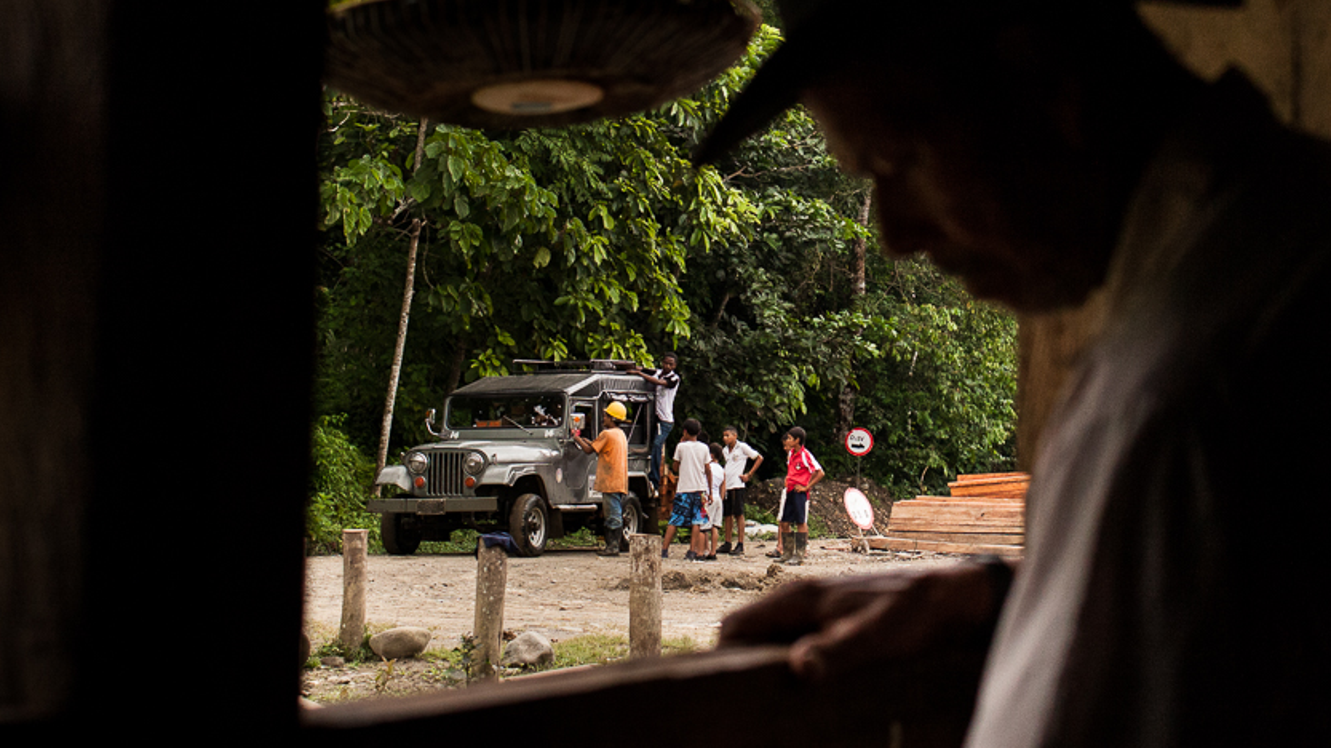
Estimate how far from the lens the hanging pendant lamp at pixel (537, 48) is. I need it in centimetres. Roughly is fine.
175 centimetres
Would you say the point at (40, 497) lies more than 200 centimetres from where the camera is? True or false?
False
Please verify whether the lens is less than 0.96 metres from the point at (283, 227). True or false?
False
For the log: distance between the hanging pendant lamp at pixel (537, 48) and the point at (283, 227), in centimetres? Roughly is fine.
52 centimetres
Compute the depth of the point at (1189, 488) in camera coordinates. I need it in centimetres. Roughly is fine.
121 centimetres
